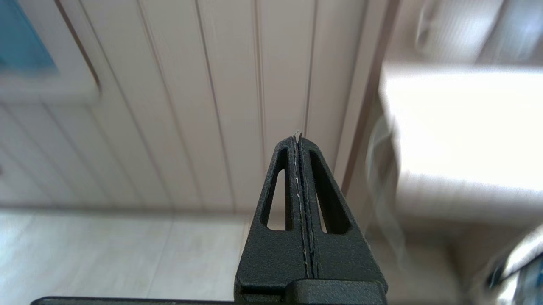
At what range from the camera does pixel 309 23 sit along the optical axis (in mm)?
559

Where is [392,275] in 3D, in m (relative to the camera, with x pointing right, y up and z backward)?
(0.420, -0.416, -0.957)

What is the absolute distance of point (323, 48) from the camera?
59.3 cm

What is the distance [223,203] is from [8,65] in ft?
2.211

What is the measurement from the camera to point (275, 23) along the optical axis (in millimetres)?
563

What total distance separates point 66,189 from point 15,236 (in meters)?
0.306

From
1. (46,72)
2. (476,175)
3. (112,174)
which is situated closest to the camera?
(476,175)

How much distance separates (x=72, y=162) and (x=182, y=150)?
1.209 feet

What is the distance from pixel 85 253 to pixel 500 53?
125.9cm

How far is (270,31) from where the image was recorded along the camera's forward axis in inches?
22.60

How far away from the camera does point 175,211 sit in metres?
1.003

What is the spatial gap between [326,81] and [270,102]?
0.477ft

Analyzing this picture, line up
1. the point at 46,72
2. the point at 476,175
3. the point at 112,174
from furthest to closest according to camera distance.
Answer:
the point at 112,174 > the point at 46,72 > the point at 476,175

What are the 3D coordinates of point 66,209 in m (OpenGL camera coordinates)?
(-0.773, -0.198, -1.024)

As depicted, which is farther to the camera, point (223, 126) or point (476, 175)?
point (223, 126)

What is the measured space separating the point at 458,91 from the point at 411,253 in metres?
0.757

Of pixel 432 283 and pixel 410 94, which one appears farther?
pixel 432 283

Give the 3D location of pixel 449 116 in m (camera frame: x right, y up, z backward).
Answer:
(0.267, 0.061, -0.411)

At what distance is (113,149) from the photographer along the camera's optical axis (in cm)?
81.3

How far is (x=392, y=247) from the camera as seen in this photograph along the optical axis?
1.033 meters

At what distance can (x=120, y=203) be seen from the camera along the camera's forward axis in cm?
98.5

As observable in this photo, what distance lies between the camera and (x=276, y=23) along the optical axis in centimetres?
56.2
